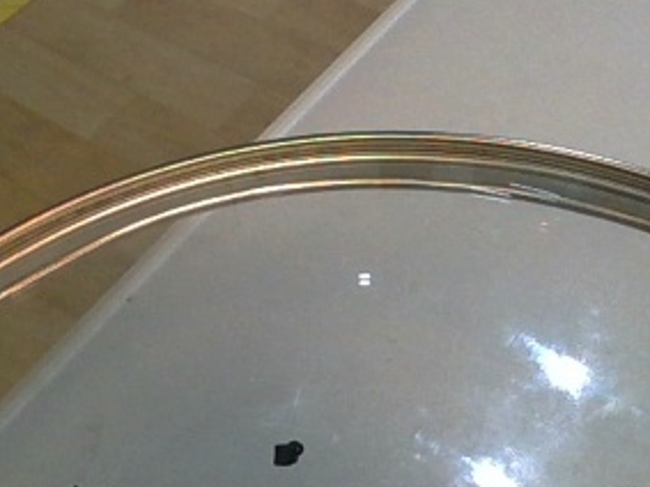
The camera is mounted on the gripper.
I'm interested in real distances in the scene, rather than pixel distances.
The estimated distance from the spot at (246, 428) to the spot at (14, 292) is 0.151 metres.
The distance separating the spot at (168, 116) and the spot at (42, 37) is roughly 0.322 metres.
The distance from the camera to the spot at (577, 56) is 0.410 metres.
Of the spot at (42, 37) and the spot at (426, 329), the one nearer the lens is the spot at (426, 329).
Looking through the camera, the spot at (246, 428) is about 0.301 metres away.
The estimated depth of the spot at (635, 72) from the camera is 0.402 metres.
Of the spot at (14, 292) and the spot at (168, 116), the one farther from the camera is the spot at (168, 116).
